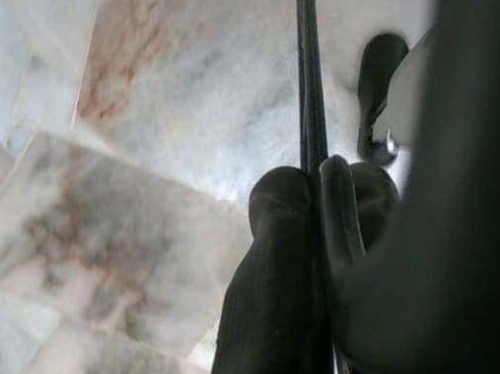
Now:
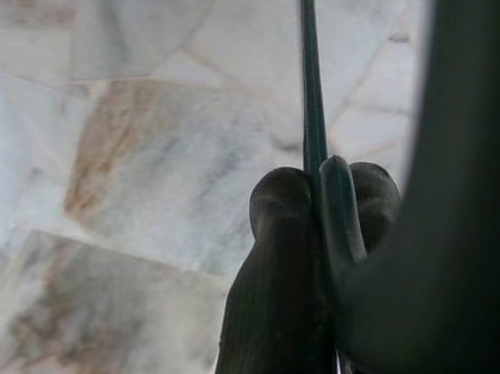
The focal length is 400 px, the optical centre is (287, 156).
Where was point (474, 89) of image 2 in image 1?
on the gripper
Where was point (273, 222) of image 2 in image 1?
on the gripper
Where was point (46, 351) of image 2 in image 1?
[68, 254]
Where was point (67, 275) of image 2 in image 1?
[86, 185]
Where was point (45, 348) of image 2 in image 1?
[66, 251]
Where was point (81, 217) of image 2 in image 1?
[99, 125]
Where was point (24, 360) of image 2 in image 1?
[44, 258]
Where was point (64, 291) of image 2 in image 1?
[84, 201]
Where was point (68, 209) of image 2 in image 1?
[83, 114]
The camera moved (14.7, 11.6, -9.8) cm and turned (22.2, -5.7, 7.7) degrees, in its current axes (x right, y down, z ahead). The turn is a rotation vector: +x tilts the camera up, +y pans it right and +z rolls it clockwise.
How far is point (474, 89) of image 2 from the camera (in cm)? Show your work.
In image 1: it moves with the camera, so can't triangulate
Depth: about 7.8 cm
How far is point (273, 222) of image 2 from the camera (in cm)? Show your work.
In image 1: it moves with the camera, so can't triangulate
Depth: about 8.1 cm
